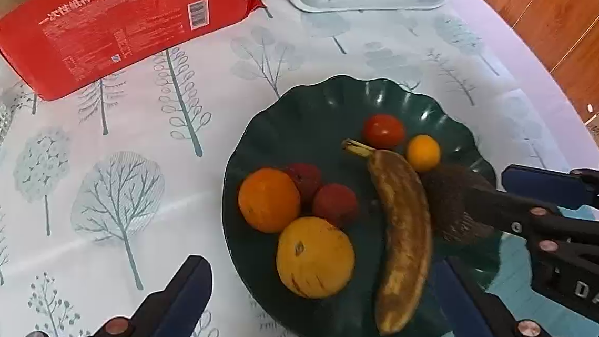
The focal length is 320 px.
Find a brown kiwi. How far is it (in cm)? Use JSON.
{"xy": [450, 202], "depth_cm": 23.2}
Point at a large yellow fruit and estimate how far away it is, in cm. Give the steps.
Pixel: (315, 258)
Opposite edges: (315, 217), (315, 298)
Apparent size = 298 - 217 = 81 px
Actual size ≈ 5.4 cm
Distance from the camera = focal length × actual size / apparent size = 320 × 5.4 / 81 = 21.3 cm
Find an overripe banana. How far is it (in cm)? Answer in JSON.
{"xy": [403, 234], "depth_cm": 22.7}
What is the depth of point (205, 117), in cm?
28.7
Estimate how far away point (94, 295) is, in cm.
20.5
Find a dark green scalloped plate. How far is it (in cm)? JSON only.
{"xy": [300, 113], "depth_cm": 28.0}
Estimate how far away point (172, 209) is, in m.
0.25
